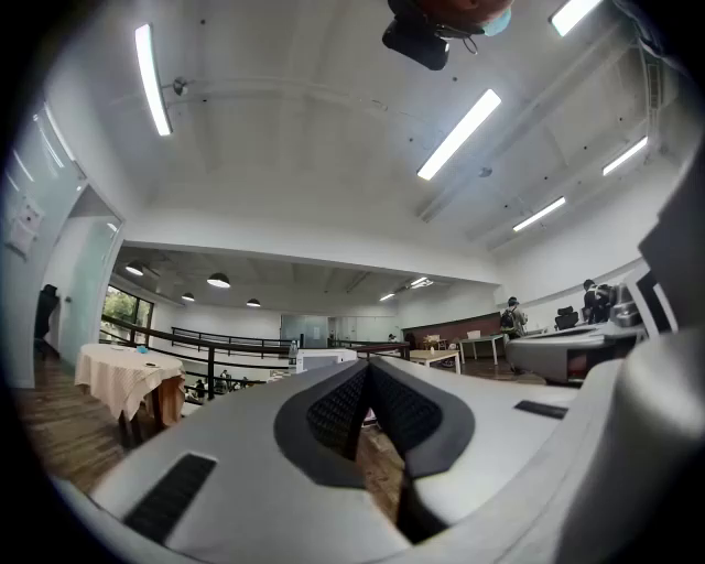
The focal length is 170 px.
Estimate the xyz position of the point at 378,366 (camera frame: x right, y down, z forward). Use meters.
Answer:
(0.010, 0.054, 0.096)

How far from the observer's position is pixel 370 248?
2.476 metres

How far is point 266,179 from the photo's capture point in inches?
82.62

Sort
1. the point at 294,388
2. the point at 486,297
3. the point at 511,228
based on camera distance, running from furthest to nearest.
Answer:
the point at 486,297
the point at 511,228
the point at 294,388

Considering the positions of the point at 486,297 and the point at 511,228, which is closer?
the point at 511,228

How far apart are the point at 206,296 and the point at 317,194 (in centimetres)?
463.4

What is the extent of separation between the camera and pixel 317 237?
2226 millimetres

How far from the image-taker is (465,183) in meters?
2.059

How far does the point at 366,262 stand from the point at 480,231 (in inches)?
117.02

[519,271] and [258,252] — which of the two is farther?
[519,271]

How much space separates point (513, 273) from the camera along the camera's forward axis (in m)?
3.340

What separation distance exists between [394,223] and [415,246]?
53.7cm

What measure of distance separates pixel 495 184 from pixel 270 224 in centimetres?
356.0

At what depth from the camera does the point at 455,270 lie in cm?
301.0

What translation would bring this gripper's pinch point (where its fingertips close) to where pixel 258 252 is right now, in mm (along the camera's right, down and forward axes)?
(-1337, -393, 1812)

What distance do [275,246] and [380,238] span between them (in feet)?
5.017

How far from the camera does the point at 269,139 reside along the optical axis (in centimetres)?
163.2

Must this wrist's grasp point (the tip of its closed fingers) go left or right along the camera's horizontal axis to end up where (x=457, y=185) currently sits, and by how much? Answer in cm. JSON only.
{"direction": "right", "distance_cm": 143.1}

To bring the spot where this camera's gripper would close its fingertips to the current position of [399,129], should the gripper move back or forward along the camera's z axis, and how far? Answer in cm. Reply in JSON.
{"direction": "forward", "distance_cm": 149.1}

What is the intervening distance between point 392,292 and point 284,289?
10.972 ft

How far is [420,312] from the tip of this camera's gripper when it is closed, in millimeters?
5569

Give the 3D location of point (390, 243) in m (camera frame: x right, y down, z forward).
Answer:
(0.443, -0.565, 2.618)

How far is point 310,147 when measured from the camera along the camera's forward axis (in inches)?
72.09

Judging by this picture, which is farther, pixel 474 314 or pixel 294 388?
pixel 474 314

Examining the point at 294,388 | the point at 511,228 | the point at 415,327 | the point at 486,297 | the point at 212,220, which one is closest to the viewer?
the point at 294,388

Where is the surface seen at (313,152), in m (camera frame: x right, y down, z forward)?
(-0.670, -1.726, 1.911)

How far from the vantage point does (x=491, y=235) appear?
11.160 ft
